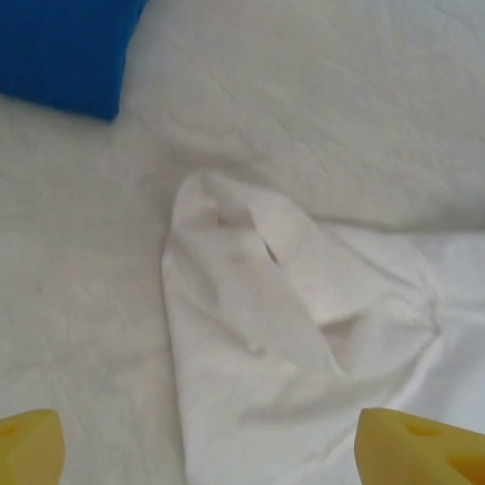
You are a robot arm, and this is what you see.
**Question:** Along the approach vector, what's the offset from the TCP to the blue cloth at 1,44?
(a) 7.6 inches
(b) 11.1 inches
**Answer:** a

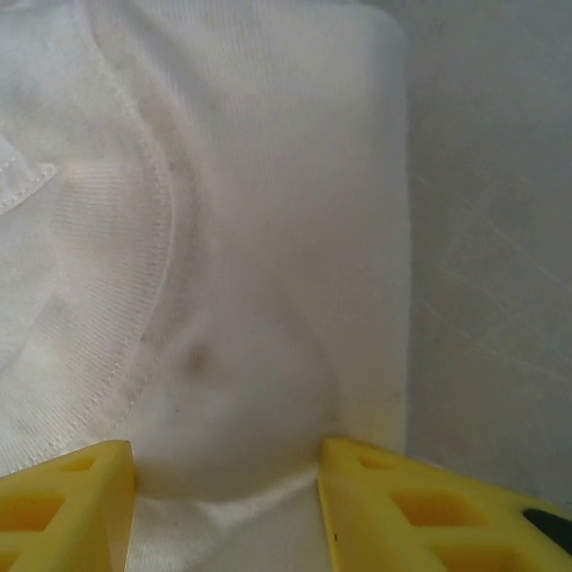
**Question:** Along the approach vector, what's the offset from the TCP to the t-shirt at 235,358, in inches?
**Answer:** 0.5 inches

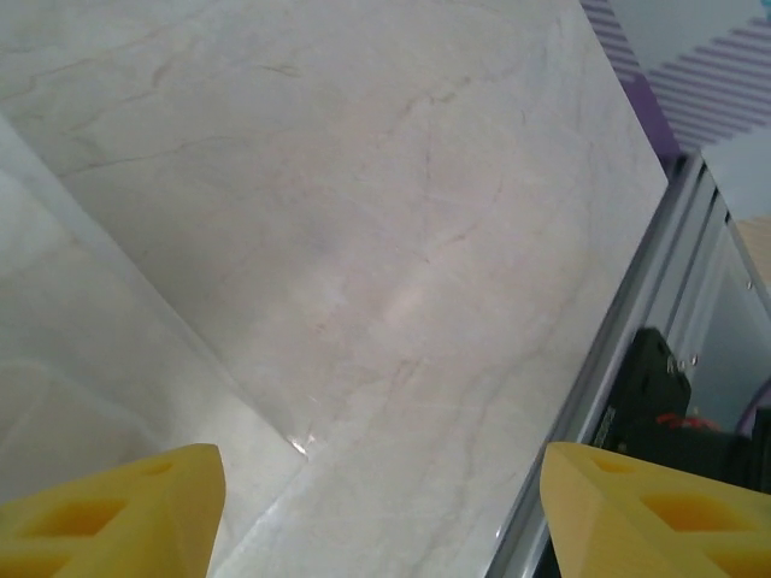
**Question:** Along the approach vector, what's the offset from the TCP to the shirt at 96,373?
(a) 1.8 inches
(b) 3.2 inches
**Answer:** a

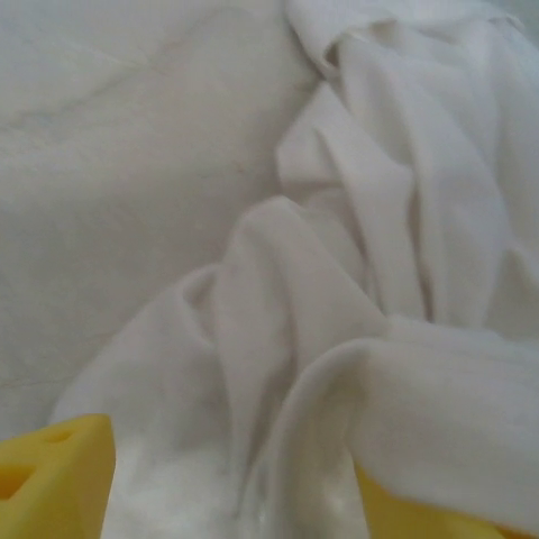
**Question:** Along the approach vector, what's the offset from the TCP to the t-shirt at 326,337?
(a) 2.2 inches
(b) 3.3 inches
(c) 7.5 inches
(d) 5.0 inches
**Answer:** a

